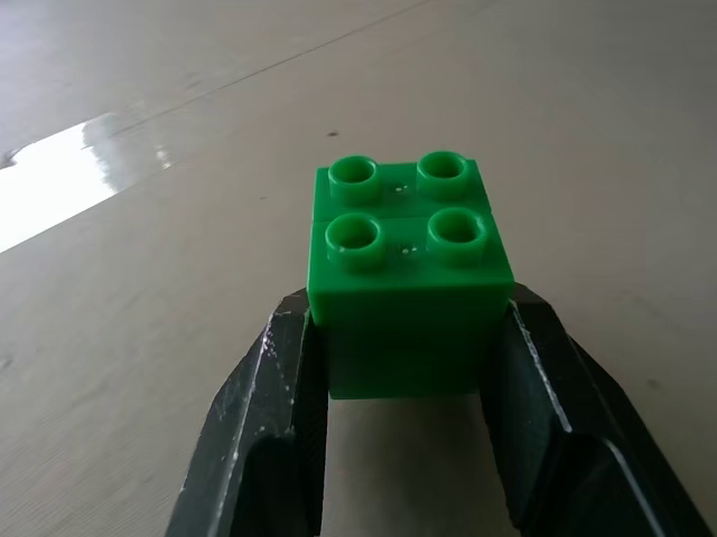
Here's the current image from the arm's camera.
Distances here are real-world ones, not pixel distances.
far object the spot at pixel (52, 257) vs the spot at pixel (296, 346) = the spot at pixel (52, 257)
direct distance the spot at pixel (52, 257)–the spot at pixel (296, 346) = 115 millimeters
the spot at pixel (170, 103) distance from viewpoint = 199 millimeters
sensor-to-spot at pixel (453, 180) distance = 81 millimeters
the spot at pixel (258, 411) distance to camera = 61 millimeters
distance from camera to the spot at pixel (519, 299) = 76 millimeters
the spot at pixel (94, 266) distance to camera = 135 millimeters
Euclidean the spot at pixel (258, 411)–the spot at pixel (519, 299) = 47 millimeters
